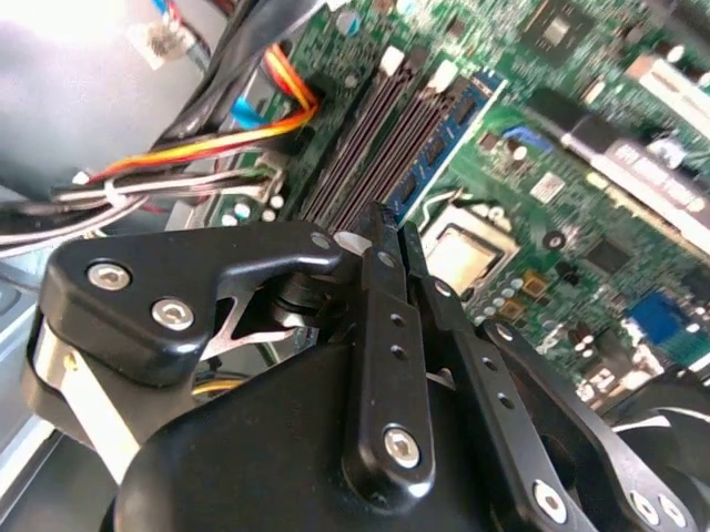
The additional distance from the camera to the spot at pixel [690, 327], beyond the spot at pixel [110, 408], is 15.4 cm.
The camera depth at the spot at pixel [203, 100] is 14.5 cm.
The z-distance from the camera to the spot at pixel [601, 499] is 8.3 cm.
In camera coordinates, the spot at pixel [386, 284] has a depth of 11.5 cm.
The spot at pixel [352, 449] sits 6.5 cm from the camera.
The estimated distance from the spot at pixel [110, 408] to the spot at pixel [203, 100] is 11.0 cm.
